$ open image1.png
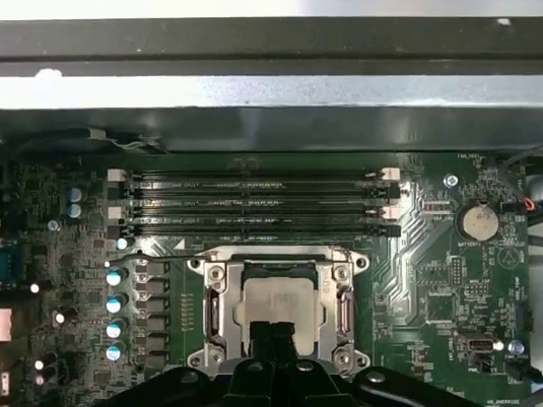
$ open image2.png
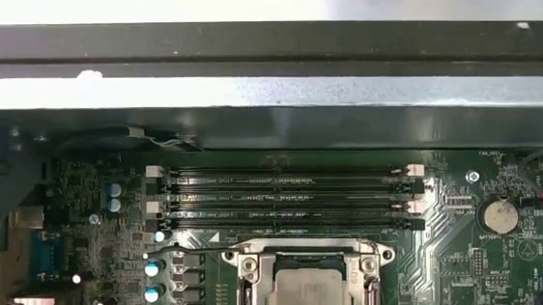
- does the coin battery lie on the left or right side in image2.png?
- Right.
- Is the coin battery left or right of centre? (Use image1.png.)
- Right.
